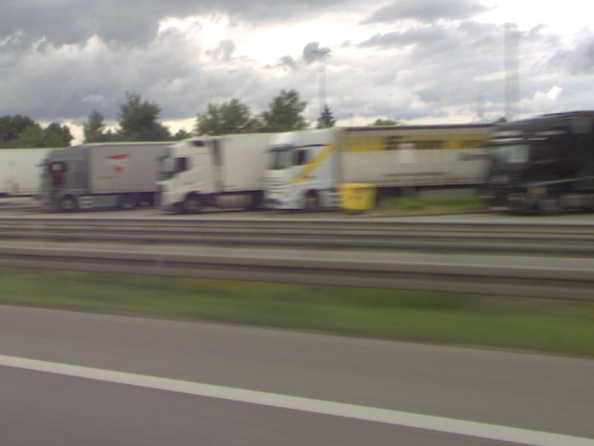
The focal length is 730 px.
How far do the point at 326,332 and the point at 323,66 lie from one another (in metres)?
57.9

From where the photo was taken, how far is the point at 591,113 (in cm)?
3256

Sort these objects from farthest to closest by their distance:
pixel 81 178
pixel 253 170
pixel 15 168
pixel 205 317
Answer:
pixel 15 168 → pixel 81 178 → pixel 253 170 → pixel 205 317

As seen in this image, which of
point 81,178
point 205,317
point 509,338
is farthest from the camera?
point 81,178

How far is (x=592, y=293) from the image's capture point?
26.3 ft

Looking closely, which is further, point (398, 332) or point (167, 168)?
point (167, 168)

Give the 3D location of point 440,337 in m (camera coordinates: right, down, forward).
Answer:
(1.41, 1.12, 8.03)

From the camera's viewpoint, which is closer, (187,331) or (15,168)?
(187,331)

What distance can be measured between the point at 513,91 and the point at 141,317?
31.4 metres

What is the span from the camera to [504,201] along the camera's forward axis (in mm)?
32524

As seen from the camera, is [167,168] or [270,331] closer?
[270,331]

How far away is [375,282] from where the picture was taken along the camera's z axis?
873 centimetres

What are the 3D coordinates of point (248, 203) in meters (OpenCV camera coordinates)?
(-2.58, -0.99, 38.68)

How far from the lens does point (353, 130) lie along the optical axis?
36.4m

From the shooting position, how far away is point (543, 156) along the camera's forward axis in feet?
104

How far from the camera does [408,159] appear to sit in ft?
116

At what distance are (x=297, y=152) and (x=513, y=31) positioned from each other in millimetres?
11514

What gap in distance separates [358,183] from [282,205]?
3.68 meters

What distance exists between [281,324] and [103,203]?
116 ft

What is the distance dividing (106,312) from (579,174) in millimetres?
26731

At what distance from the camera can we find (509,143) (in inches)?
1276

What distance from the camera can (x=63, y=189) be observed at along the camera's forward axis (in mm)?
41276

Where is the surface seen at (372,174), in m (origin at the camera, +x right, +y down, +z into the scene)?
(3.46, -2.29, 36.80)
